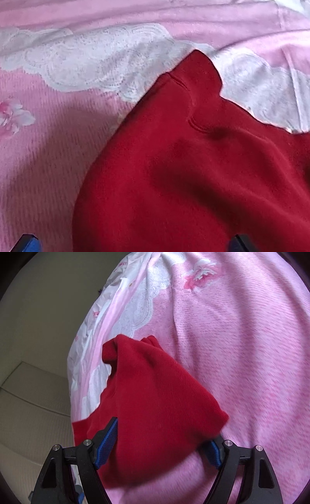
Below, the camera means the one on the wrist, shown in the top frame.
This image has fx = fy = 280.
Operator: Depth reading at the surface at (157, 180)?
Robot: approximately 17.6 centimeters
Operator: Is the red garment at (232, 182) more distant from the camera than 40 centimeters? True or false?
Robot: false
Operator: Could you estimate how far the surface at (269, 98) is from the camera?
Robot: approximately 33.9 centimeters
Operator: Please compute the straight-line distance between the red garment at (232, 182) and the surface at (168, 12).
Robot: approximately 34.3 centimeters
Operator: Need to know if the surface at (288, 240) is further from the camera than the surface at (168, 12). True or false?
Robot: false
